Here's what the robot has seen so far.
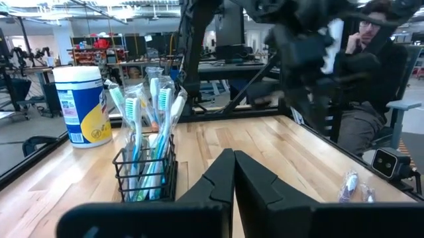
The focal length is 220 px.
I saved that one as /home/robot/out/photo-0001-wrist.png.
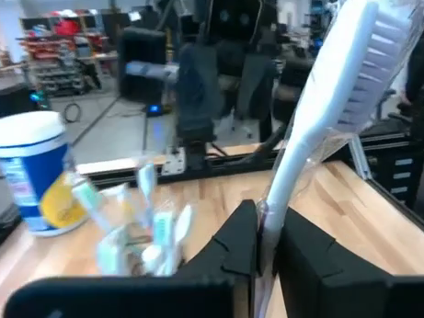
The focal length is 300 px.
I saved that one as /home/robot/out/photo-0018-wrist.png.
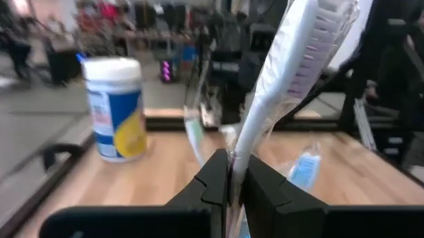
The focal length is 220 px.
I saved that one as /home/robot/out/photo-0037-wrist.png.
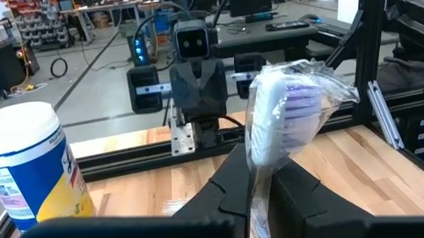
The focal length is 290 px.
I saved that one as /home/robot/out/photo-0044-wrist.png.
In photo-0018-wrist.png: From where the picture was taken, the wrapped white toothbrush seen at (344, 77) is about 2.8 inches away.
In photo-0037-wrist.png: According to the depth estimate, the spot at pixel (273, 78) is 2.9 inches from the camera.
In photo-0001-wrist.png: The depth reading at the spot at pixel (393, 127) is 63.1 inches.
